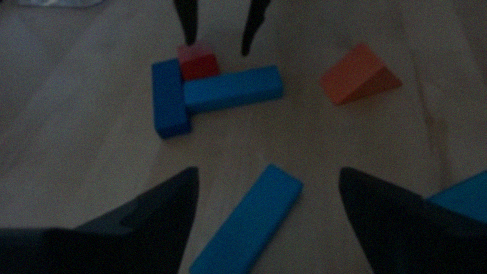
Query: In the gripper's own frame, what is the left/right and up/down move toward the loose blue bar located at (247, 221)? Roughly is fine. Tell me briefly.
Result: 9 mm left and 34 mm down in the gripper's frame.
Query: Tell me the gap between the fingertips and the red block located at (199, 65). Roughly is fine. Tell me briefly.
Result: About 128 mm.
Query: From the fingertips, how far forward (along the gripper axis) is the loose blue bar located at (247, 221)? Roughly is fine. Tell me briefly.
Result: Roughly 17 mm ahead of the tips.
